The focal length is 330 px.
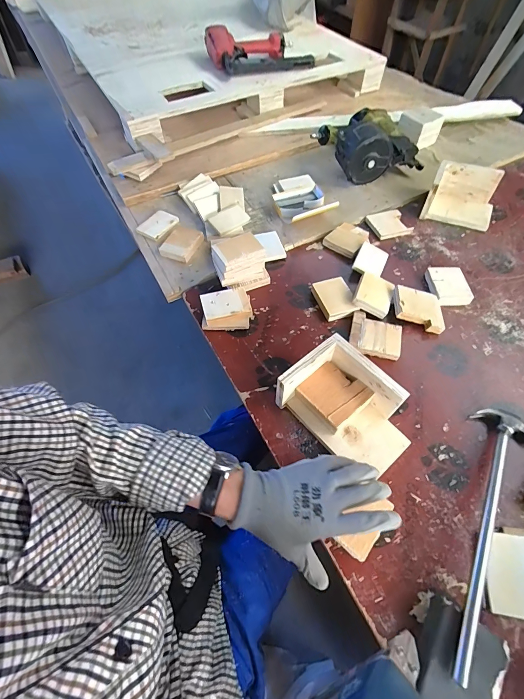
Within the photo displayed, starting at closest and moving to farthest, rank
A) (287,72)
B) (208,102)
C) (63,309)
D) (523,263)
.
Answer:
(523,263), (208,102), (287,72), (63,309)

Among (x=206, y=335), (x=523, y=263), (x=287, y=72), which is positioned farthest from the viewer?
(x=287, y=72)

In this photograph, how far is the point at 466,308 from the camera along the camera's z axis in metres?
0.652

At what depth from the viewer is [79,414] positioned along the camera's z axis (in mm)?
341

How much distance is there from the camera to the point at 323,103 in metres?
1.061

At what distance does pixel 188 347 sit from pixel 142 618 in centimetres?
112.3

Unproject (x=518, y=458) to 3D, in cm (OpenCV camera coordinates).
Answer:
(39.3, 16.7, 49.8)

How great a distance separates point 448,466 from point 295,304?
38.9cm

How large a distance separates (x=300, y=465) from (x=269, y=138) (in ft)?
3.157

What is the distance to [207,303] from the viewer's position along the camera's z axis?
0.631m

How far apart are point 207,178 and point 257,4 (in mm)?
868

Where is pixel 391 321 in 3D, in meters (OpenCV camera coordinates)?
(0.251, -0.055, 0.631)

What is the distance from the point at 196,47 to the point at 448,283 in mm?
1196

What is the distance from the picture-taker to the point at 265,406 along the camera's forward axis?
0.552 metres

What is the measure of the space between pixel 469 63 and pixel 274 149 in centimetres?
184.4

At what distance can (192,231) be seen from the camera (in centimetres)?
76.3

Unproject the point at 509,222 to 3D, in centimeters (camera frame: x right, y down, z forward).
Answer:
(60.1, -30.9, 79.0)

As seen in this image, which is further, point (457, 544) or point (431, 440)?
point (431, 440)

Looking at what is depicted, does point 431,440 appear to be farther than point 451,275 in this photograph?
No

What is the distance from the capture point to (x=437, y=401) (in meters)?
0.554

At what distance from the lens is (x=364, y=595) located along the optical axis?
16.28 inches

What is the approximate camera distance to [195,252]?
0.745 m
